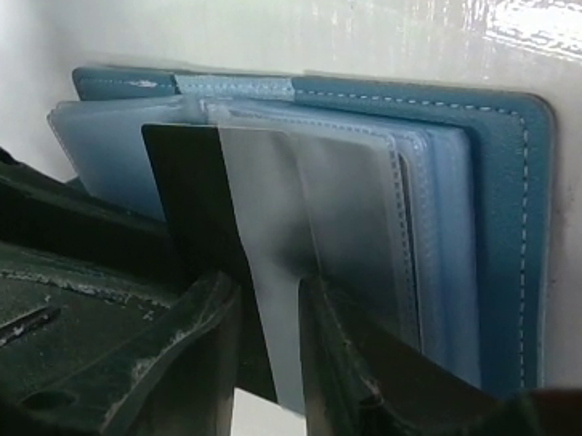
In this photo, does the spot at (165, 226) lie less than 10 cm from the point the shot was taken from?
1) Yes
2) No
2

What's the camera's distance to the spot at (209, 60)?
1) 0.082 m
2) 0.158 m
2

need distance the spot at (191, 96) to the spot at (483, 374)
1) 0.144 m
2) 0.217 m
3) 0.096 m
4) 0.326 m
3

